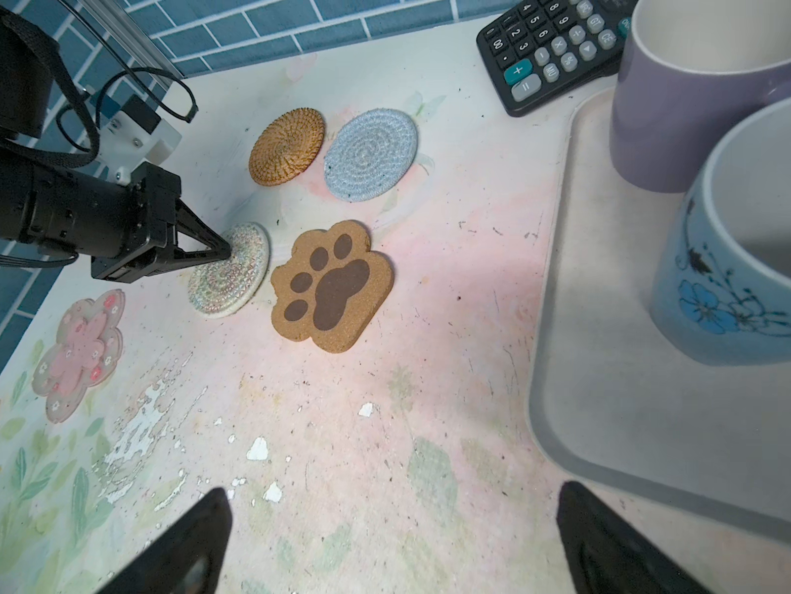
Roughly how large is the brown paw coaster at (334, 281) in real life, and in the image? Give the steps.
Actual span: about 11.5 cm
Opposite edges: (291, 339), (366, 231)
Apparent span = sqrt((366 - 291)^2 + (339 - 231)^2) = 131 px
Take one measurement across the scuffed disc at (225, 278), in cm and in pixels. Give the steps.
Actual span: about 10.7 cm
Opposite edges: (198, 311), (264, 232)
Apparent span = sqrt((264 - 198)^2 + (311 - 232)^2) = 103 px
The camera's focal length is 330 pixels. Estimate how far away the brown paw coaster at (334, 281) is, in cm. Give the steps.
Distance from the camera = focal length * actual span / apparent span = 330 * 11.5 / 131 = 29.0 cm
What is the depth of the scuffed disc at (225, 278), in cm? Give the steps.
Distance from the camera = focal length * actual span / apparent span = 330 * 10.7 / 103 = 34.3 cm
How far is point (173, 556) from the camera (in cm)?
7.0
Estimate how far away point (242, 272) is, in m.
0.353
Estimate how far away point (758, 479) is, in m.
0.165
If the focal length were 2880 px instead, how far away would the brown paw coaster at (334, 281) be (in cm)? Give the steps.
Distance from the camera = focal length * actual span / apparent span = 2880 * 11.5 / 131 = 252.8 cm
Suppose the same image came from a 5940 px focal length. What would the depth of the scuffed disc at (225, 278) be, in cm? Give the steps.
Distance from the camera = focal length * actual span / apparent span = 5940 * 10.7 / 103 = 617.1 cm
